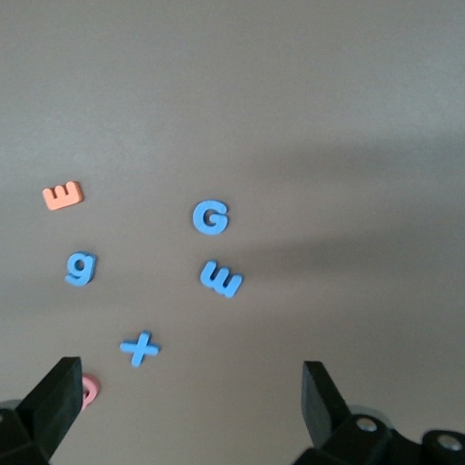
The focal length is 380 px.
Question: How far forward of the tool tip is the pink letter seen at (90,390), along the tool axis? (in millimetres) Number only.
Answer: 216

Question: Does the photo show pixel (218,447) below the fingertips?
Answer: yes

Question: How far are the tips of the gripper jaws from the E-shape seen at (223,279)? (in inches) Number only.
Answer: 7.6

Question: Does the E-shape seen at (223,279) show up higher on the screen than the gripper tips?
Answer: yes

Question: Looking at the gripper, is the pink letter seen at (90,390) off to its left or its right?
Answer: left

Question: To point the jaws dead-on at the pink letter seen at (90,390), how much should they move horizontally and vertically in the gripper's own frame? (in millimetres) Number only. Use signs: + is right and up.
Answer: -121, -118

